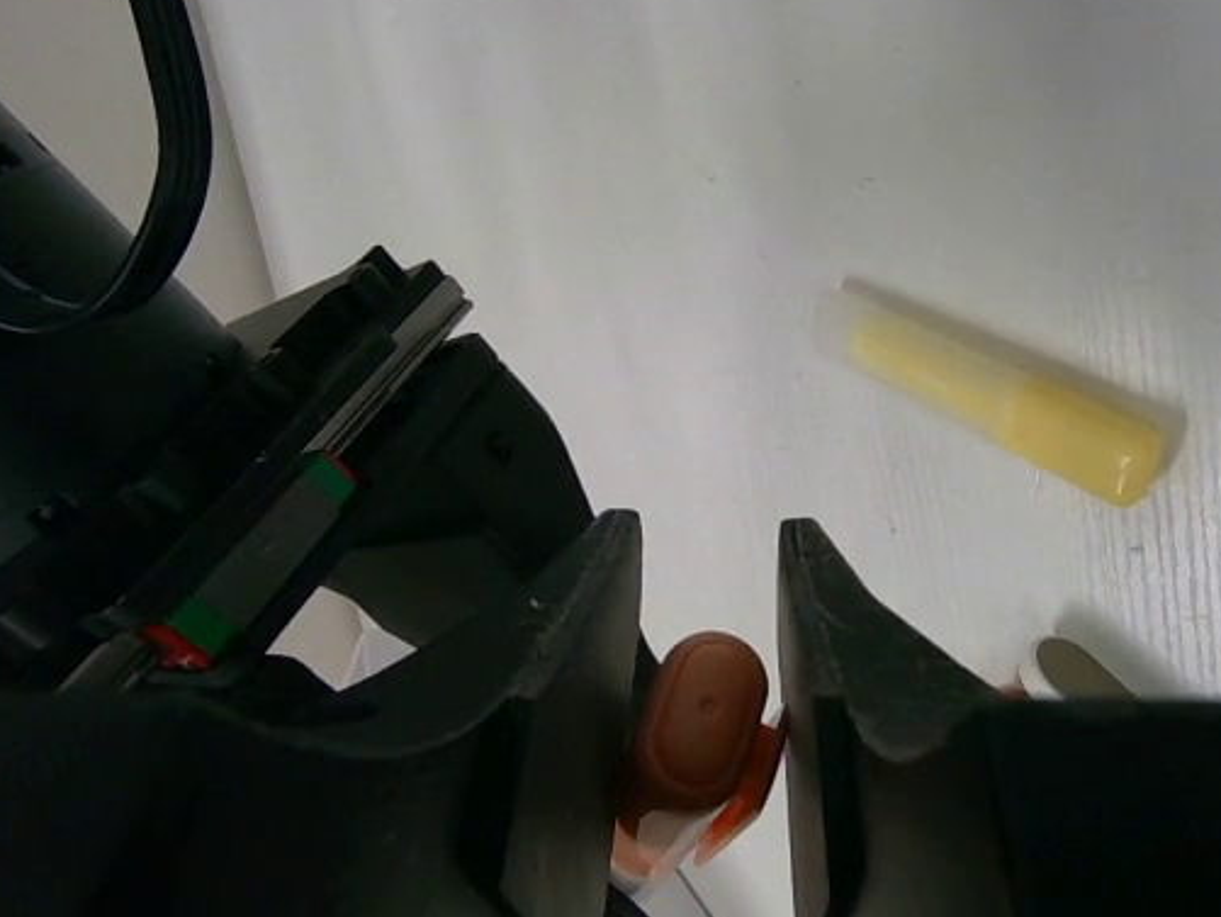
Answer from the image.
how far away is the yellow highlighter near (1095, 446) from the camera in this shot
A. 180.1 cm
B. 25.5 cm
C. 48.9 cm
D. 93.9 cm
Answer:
B
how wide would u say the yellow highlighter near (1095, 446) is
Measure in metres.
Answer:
0.023 m
